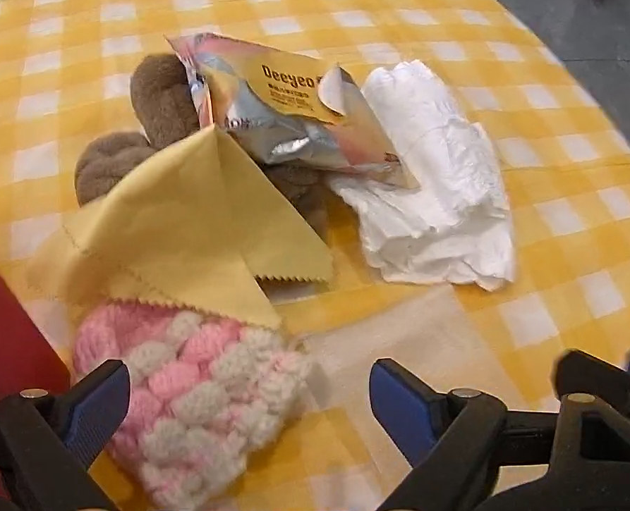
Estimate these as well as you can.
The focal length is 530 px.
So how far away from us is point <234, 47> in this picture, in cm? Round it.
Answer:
24 centimetres
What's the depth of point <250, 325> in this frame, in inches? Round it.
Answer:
8 inches
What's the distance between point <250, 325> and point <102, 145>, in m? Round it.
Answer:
0.11 metres
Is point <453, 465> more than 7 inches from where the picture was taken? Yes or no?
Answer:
no
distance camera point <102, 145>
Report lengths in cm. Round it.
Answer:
23 centimetres
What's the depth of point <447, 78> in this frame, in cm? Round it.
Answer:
36 centimetres
